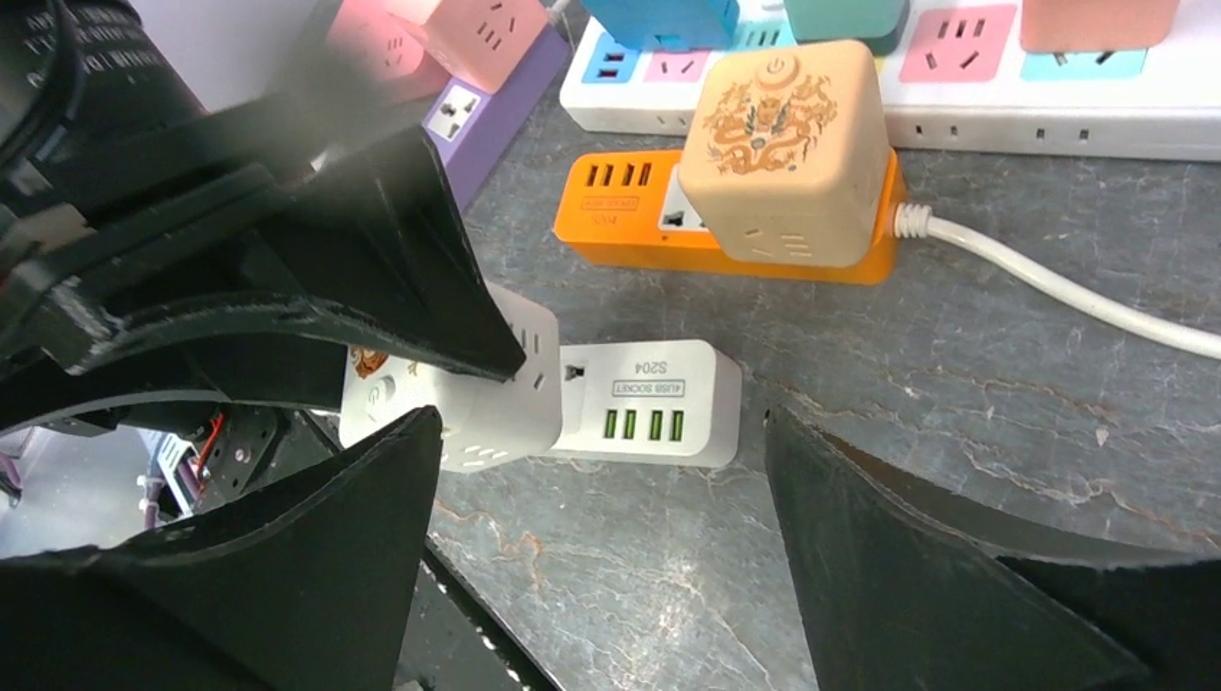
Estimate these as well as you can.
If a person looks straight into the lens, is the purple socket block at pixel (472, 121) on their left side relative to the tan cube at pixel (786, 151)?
No.
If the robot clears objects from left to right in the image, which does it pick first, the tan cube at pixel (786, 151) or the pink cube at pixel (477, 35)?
The pink cube.
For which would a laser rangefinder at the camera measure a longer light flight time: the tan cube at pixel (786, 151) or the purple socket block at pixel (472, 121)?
The purple socket block.
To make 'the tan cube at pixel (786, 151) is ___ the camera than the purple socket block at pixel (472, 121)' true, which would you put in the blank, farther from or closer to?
Closer to.
